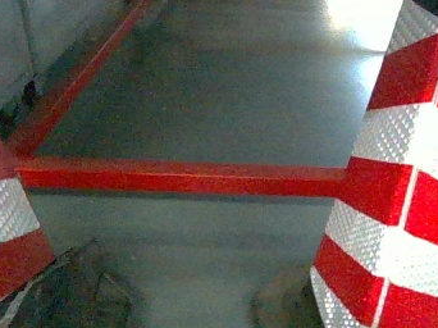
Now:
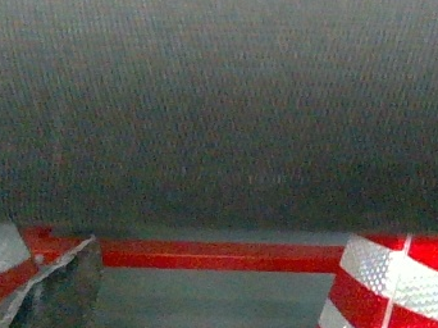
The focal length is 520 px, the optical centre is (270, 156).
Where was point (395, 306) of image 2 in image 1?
[420, 175]
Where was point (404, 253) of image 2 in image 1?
[433, 104]
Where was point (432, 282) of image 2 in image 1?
out of view
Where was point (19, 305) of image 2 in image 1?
on the gripper
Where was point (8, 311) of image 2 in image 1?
on the gripper
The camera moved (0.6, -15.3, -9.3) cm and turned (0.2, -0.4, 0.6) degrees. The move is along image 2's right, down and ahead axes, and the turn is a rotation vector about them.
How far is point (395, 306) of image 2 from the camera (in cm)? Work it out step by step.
In image 1: (420, 175)
Lens distortion: small
Corrected for the turn = (420, 175) rotated by (-0.2, 0.4, -0.6) degrees = (424, 175)
Parallax in y = 175 - 306 = -131 px
Pixels from centre = 175 - 156 = 19 px
Depth = (focal length * move down - pixels from centre * move ahead) / parallax = (520 * (-15.3) - 19 * (-9.3)) / (-131) = (-7956 - (-176.7)) / (-131) = -7779.3 / (-131) = 59.4 cm
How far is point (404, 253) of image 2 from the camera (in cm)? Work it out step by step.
In image 1: (433, 104)
Lens distortion: small
Corrected for the turn = (433, 104) rotated by (-0.2, 0.4, -0.6) degrees = (436, 104)
Parallax in y = 104 - 253 = -149 px
Pixels from centre = 104 - 156 = -52 px
Depth = (focal length * move down - pixels from centre * move ahead) / parallax = (520 * (-15.3) - (-52) * (-9.3)) / (-149) = (-7956 - 483.6) / (-149) = -8439.6 / (-149) = 56.6 cm
